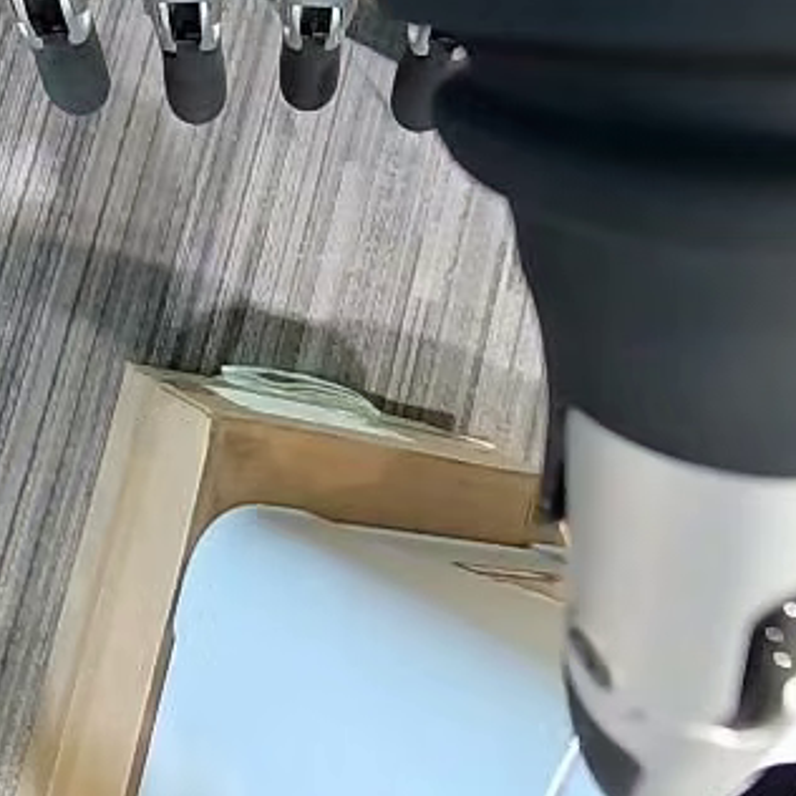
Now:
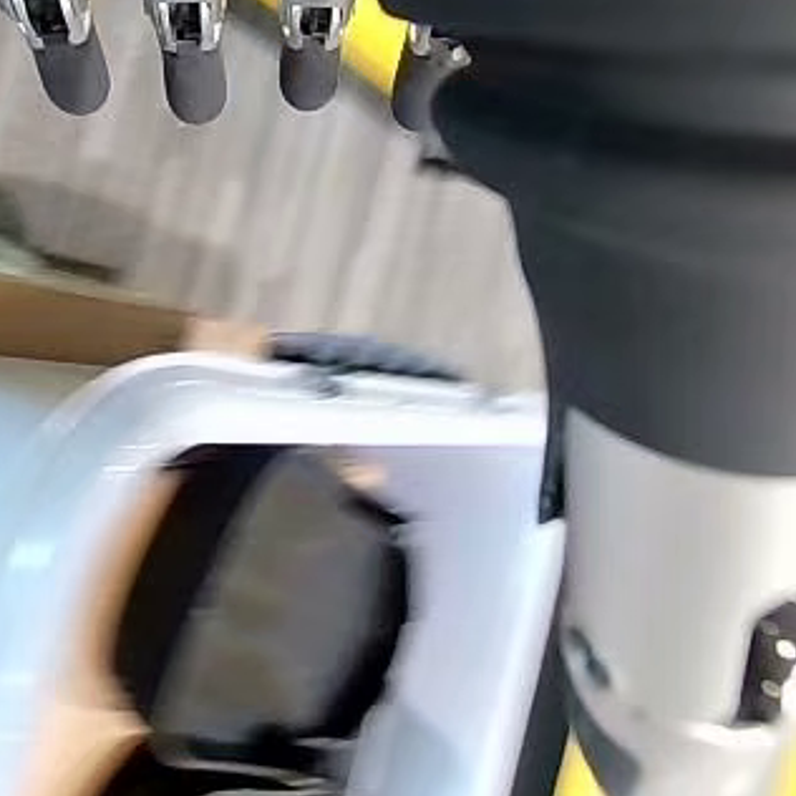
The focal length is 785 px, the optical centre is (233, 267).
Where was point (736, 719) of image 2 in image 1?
on the gripper
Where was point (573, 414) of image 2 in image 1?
on the gripper
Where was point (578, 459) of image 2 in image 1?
on the gripper
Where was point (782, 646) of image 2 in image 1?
on the gripper
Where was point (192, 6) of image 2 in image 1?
on the gripper
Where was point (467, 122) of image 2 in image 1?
on the gripper
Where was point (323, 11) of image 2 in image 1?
on the gripper
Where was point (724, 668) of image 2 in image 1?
on the gripper
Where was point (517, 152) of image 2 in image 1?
on the gripper
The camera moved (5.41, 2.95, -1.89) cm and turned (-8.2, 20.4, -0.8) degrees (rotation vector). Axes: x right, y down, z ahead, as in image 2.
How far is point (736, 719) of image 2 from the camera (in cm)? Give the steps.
Match in image 1: it moves with the camera, so can't triangulate
Depth by eye ≈ 7.1 cm
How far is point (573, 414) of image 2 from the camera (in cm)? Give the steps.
Match in image 1: it moves with the camera, so can't triangulate
Depth by eye ≈ 7.0 cm
